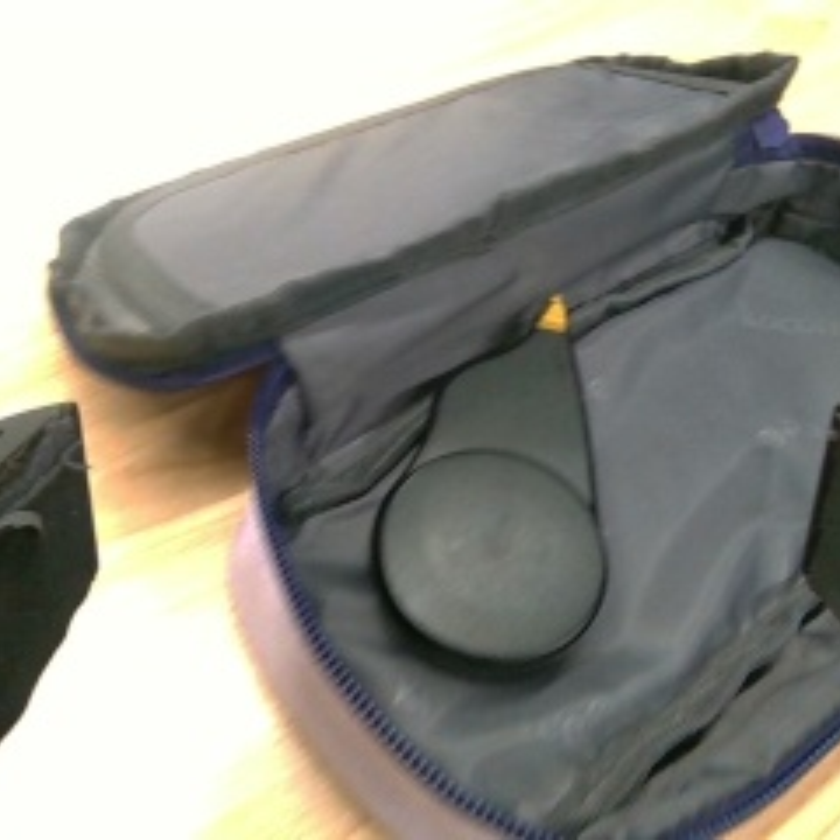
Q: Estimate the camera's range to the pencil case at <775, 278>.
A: Close to 232 mm.
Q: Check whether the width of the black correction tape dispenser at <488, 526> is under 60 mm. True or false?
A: true
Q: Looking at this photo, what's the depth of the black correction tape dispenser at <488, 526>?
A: Estimated at 160 mm.
